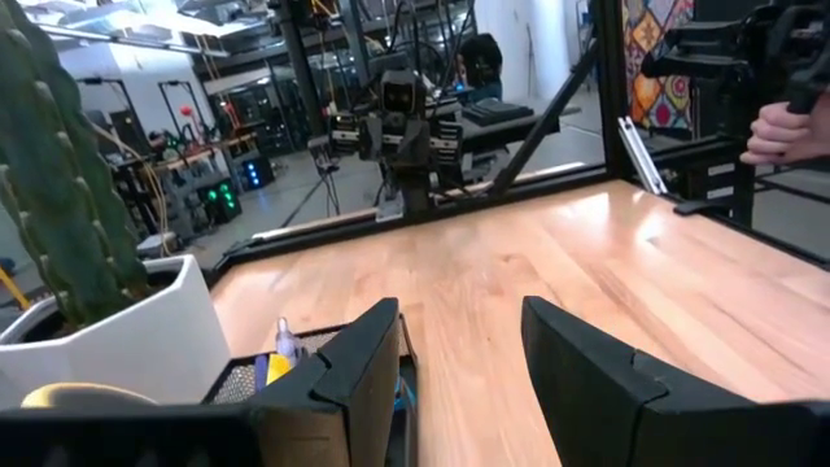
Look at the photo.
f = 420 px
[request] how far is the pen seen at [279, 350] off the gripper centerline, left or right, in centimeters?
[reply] left by 9.6 cm
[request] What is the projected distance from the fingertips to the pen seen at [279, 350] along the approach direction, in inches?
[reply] 4.8 in
